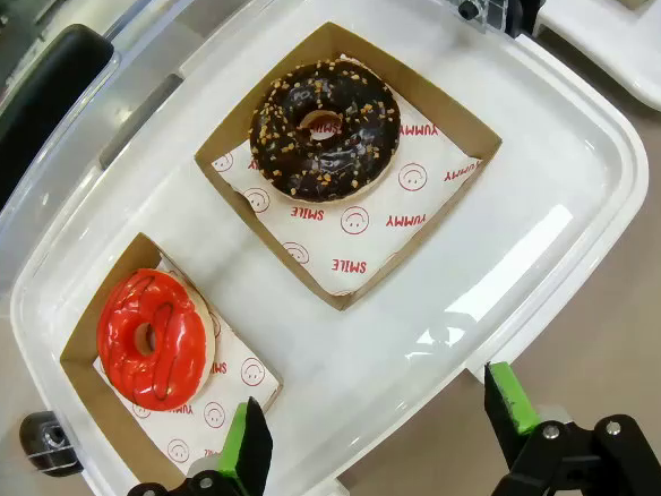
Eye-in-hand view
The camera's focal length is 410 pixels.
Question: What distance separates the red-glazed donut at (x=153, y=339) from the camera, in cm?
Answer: 25.1 cm

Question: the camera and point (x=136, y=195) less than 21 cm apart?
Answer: no

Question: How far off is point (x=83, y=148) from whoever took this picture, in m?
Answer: 0.291 m

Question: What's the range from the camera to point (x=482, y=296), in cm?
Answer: 22.9 cm

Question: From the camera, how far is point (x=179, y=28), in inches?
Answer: 10.9 in

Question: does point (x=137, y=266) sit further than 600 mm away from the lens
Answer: no

